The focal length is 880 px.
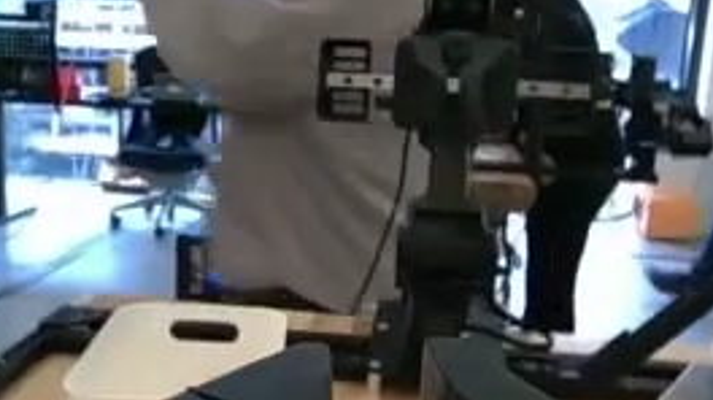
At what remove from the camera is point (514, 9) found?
615 millimetres

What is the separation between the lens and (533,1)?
637 mm

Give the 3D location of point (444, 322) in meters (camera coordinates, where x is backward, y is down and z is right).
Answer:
(-0.792, 0.111, 0.077)

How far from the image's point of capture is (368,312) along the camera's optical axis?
40.01 inches

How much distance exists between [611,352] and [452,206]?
192 mm

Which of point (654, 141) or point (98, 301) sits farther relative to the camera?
point (654, 141)

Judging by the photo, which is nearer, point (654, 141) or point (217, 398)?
point (217, 398)

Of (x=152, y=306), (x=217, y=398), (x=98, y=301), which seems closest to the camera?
(x=217, y=398)

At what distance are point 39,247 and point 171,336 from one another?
3775 mm

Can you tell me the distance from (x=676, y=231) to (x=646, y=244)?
0.780ft

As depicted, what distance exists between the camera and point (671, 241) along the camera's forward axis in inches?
176.12

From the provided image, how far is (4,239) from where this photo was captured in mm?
4362

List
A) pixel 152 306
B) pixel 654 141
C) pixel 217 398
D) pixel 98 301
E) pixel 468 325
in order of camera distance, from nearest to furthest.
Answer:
pixel 217 398, pixel 152 306, pixel 468 325, pixel 98 301, pixel 654 141

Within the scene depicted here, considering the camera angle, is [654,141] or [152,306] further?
[654,141]

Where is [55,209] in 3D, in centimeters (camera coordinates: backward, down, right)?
(-478.8, 5.3, -169.0)

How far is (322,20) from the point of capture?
3.124ft

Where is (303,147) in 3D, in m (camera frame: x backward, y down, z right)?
(-1.005, -0.060, -0.062)

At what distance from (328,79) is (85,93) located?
375.3 cm

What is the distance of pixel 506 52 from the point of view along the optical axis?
574 millimetres

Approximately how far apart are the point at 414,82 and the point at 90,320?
17.84 inches

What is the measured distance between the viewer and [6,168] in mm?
4656

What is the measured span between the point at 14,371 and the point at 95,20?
3662 mm

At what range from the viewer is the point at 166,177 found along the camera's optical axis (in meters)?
3.964
